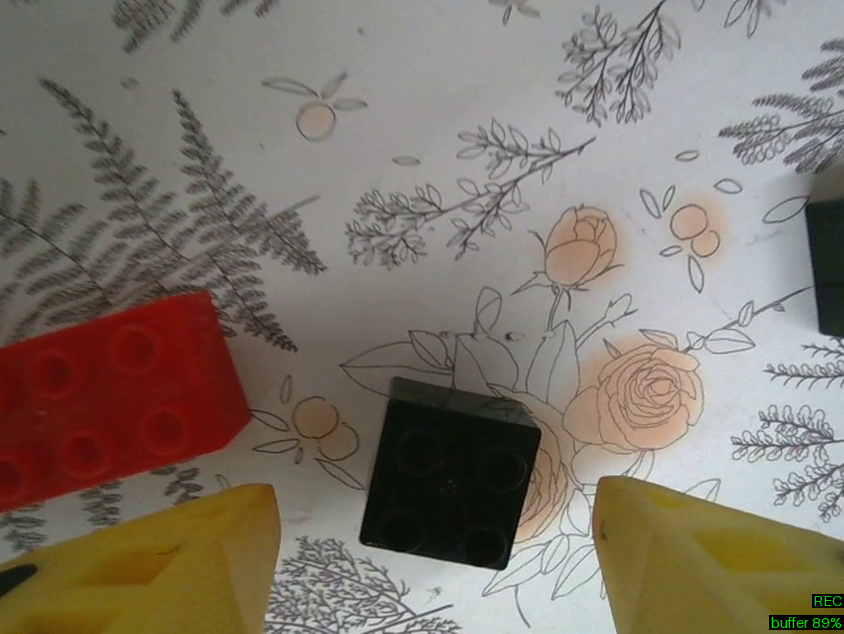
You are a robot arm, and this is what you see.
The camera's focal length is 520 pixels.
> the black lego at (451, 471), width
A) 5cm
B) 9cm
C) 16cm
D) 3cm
D) 3cm
